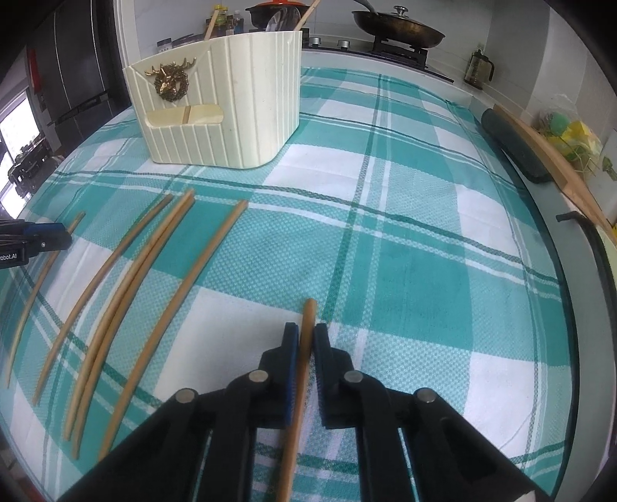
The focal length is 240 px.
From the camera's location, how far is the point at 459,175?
0.699 ft

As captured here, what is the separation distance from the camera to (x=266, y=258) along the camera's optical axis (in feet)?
0.482

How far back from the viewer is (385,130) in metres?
0.255

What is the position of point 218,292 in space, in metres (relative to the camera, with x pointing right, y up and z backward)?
(-0.051, -0.015, -0.134)

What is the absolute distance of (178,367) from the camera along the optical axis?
108 millimetres

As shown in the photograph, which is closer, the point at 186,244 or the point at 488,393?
the point at 488,393

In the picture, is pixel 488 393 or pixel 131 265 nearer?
pixel 488 393

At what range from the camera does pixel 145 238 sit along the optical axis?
154 millimetres

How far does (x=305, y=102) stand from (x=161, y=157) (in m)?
0.222

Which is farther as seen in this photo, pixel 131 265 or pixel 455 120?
pixel 455 120

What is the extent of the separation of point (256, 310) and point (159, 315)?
0.205ft

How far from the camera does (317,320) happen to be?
0.127 m

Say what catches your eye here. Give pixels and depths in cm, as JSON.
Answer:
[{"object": "cream utensil holder", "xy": [231, 108], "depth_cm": 14.4}]

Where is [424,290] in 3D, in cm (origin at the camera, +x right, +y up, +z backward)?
(7.7, -1.5, -13.8)

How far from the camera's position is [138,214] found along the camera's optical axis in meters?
0.167

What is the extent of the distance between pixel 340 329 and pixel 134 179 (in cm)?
25.1

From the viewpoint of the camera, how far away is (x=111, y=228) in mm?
159

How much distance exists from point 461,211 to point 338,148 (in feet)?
0.447
